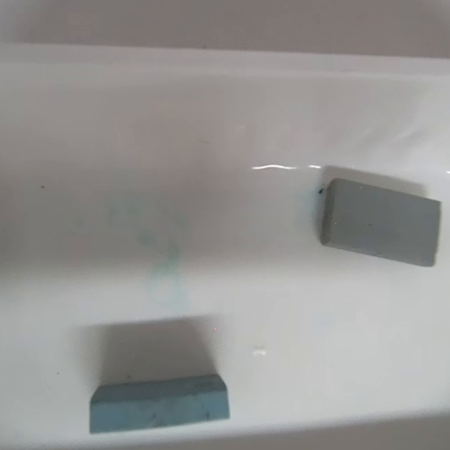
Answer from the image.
Q: If only the right half of the picture were blacked out, would the grey eraser located at <377, 222> be mostly blacked out too?
A: yes
Q: With y measured downward from the top of the image, whose center has the lower y number, the blue eraser located at <161, 404> or the grey eraser located at <377, 222>?
A: the grey eraser
